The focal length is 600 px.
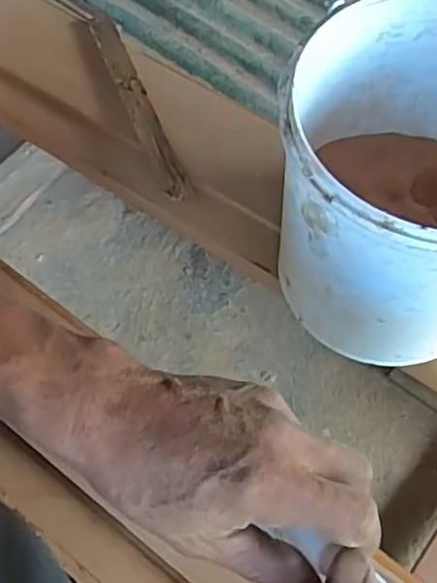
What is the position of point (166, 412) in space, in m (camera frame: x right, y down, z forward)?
(-0.022, 0.053, 0.265)

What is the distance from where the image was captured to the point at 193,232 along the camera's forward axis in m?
0.540

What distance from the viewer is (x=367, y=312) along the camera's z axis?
381 millimetres

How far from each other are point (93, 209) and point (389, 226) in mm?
1375

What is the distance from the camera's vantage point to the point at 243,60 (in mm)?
1506

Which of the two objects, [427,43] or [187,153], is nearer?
[427,43]

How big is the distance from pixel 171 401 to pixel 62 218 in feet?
4.613

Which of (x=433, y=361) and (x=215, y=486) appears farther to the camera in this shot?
(x=433, y=361)

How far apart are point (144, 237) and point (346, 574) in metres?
1.359

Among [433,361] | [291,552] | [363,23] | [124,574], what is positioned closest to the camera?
[291,552]

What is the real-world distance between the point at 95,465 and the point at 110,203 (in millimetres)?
1375

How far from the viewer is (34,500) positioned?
0.436 metres

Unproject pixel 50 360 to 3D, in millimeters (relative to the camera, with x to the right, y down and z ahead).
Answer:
(-76, 32, 281)

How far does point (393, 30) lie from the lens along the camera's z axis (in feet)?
1.262

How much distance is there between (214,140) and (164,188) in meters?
0.065

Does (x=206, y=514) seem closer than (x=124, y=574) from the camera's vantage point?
Yes

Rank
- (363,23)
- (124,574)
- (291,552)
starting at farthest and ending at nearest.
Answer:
(124,574) > (363,23) > (291,552)

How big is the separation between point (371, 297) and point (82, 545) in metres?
0.262

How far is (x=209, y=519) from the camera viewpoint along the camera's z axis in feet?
0.820

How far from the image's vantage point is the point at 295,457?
0.847 feet

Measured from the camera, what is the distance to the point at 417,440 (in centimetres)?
130.4

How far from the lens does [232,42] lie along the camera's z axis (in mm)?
1493

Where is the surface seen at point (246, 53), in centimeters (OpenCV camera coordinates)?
(7.1, -59.1, 151.5)
